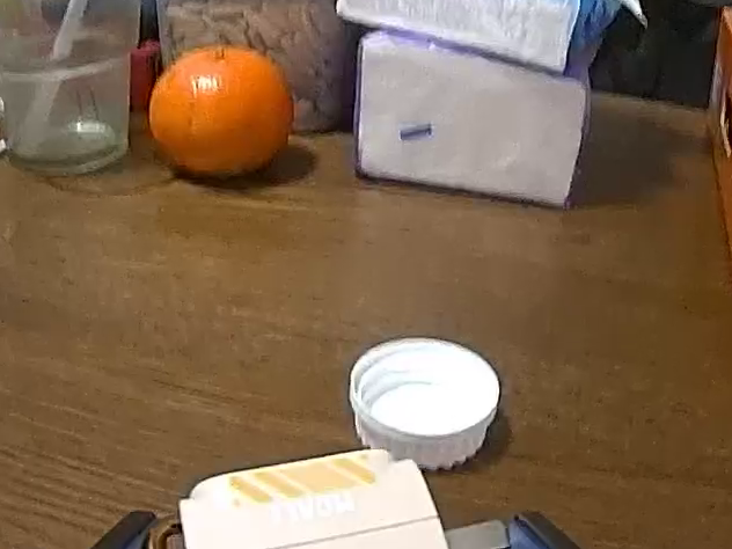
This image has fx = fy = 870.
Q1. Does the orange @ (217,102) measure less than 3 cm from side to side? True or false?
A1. false

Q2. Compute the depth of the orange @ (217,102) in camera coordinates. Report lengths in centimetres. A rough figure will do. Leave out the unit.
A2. 36

